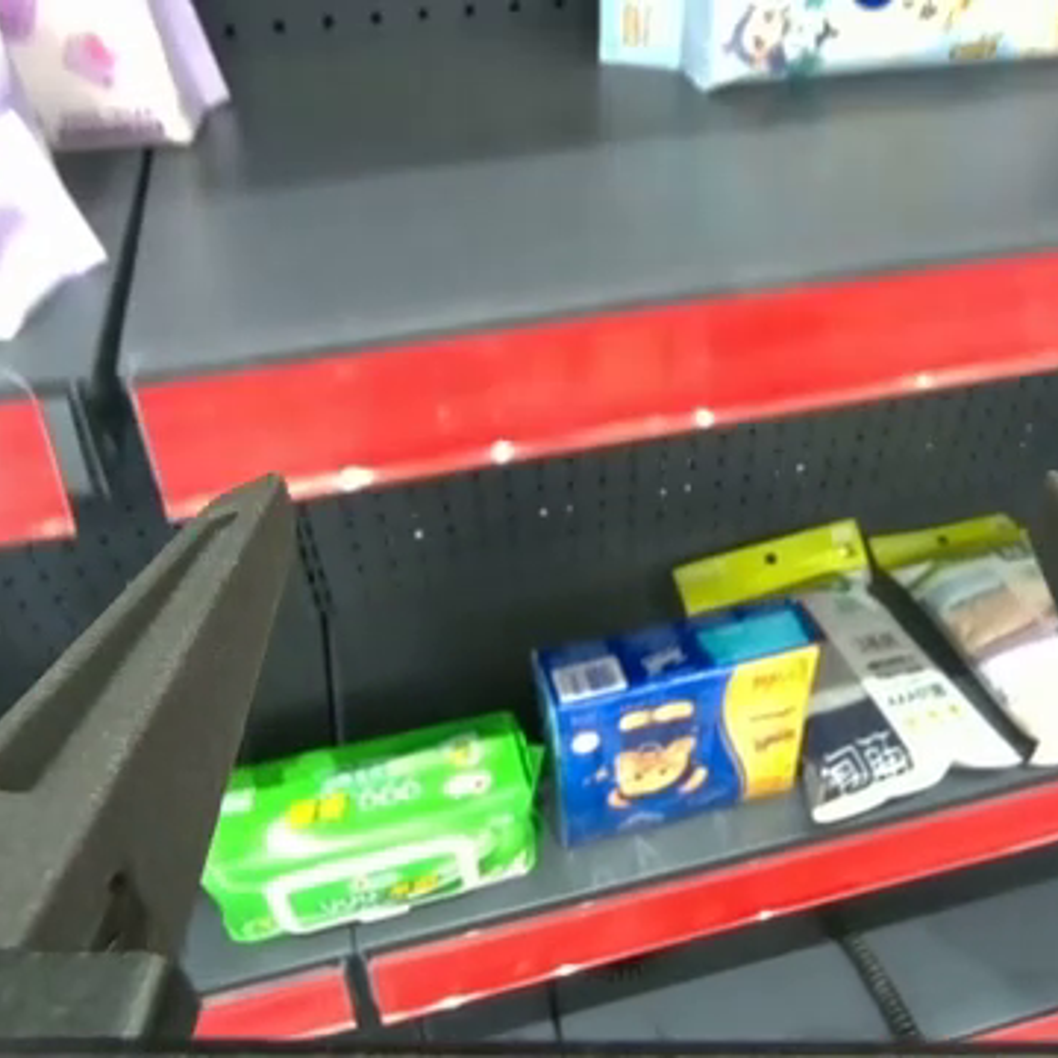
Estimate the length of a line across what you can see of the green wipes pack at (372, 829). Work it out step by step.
Real span ≈ 10.4 cm
Edge pixels: (355, 746), (390, 915)
Span in pixels = sqrt((390 - 355)^2 + (915 - 746)^2) = 173 px
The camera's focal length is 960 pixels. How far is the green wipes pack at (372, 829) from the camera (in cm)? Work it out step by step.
Distance from the camera = focal length * real span / span in pixels = 960 * 10.4 / 173 = 57.7 cm
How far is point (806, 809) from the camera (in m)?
0.62
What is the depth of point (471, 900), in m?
0.59
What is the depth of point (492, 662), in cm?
75.4
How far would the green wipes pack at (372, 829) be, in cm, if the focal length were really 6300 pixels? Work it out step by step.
Distance from the camera = focal length * real span / span in pixels = 6300 * 10.4 / 173 = 378.7 cm
